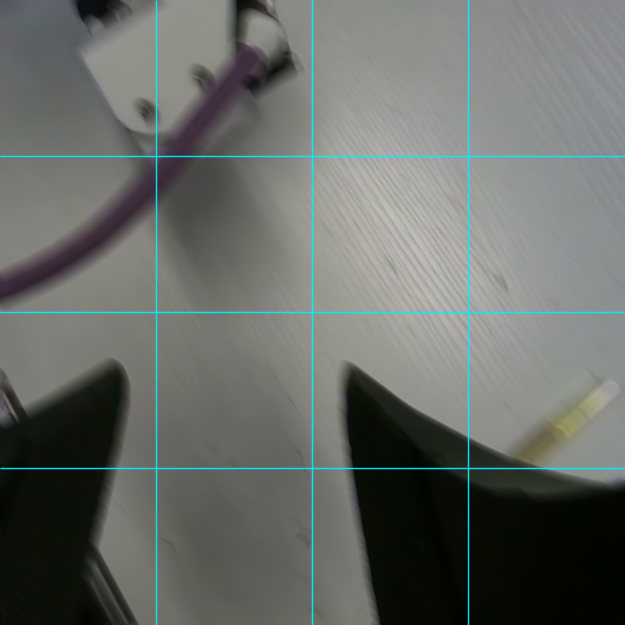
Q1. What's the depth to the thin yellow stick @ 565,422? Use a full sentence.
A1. The distance between the lens and the thin yellow stick @ 565,422 is 277 mm.

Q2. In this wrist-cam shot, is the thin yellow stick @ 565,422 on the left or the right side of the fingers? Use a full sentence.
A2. To center on the thin yellow stick @ 565,422, the arm must translate right.

